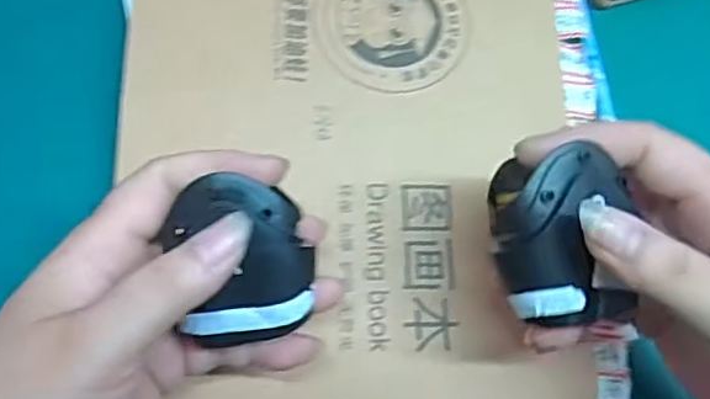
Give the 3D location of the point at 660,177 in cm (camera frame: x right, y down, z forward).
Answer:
(10.5, -0.8, 25.9)

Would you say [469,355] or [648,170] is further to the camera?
[469,355]

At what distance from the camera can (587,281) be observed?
9.88 inches

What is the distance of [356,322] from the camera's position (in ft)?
1.069

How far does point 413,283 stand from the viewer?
332mm

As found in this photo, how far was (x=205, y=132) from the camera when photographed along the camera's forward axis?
333mm

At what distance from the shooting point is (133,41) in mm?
340

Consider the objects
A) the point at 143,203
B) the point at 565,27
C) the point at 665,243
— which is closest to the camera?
the point at 665,243

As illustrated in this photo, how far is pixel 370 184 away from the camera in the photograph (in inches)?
13.39

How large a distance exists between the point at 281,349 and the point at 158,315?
0.201ft

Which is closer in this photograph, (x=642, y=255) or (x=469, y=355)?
(x=642, y=255)

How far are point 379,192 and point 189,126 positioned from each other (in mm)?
91

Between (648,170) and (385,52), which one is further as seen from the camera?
(385,52)

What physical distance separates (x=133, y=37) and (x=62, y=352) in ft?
0.567

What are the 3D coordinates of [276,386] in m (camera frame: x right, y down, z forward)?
(-0.033, 0.079, 0.319)

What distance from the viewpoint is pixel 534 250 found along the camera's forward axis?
0.253 m

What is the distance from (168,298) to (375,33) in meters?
0.180

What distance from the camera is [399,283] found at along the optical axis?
0.332 metres

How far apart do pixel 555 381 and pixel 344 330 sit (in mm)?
92

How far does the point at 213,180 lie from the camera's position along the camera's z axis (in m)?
0.249

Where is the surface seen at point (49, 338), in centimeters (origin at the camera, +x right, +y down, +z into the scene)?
(-9.0, 4.1, 21.9)

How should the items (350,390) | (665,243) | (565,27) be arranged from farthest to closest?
1. (565,27)
2. (350,390)
3. (665,243)

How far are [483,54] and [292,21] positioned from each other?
0.305ft
